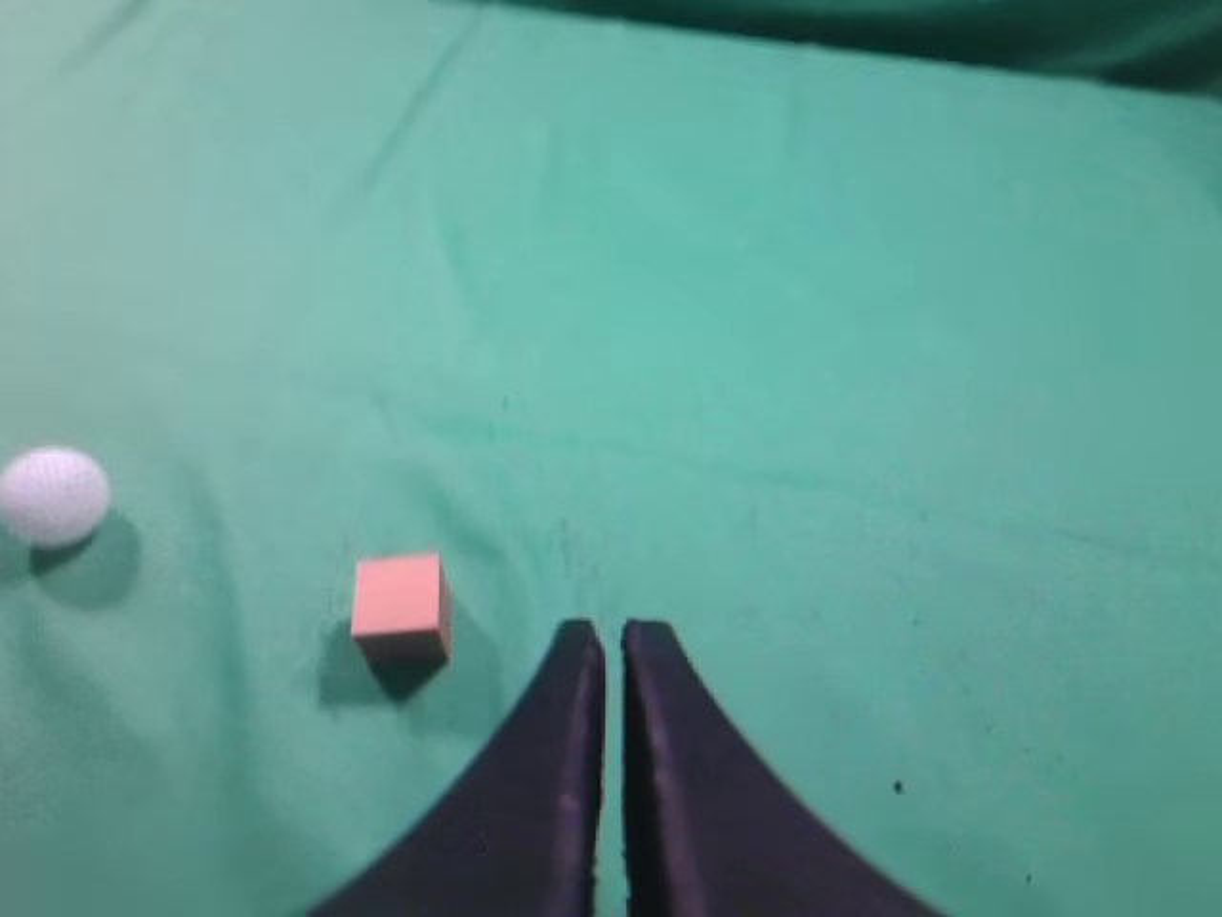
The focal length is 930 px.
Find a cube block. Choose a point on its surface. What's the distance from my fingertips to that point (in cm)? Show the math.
Where the fingertips would meet: pixel (606, 620), depth: about 12.1 cm
Cube block: pixel (400, 604), depth: about 31.5 cm
Ahead = object depth - fingertip depth = 31.5 - 12.1 = 19.4 cm
Right of the fingertips: about -7.1 cm
Down from the fingertips: about 3.5 cm
Total distance = sqrt(ahead^2 + right^2 + down^2) = sqrt(19.4^2 + (-7.1)^2 + 3.5^2) = 21.0 cm
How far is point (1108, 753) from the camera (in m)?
0.309
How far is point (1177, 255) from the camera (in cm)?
43.3
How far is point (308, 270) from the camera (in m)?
0.447
